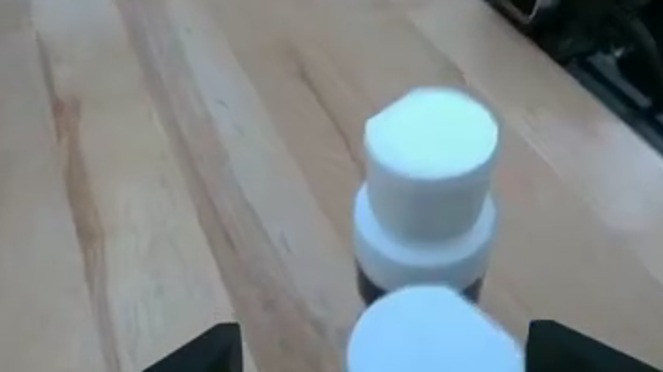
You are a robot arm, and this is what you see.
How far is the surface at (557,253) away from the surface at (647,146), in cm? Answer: That's roughly 7.5 cm.
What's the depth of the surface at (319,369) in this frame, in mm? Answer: I'd estimate 200 mm.
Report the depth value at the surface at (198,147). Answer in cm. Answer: It's about 27.7 cm away.
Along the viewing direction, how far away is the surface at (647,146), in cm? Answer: It's roughly 26.3 cm from the lens.
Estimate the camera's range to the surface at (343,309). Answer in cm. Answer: About 21.5 cm.
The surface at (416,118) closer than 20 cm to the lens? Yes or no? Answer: Yes.
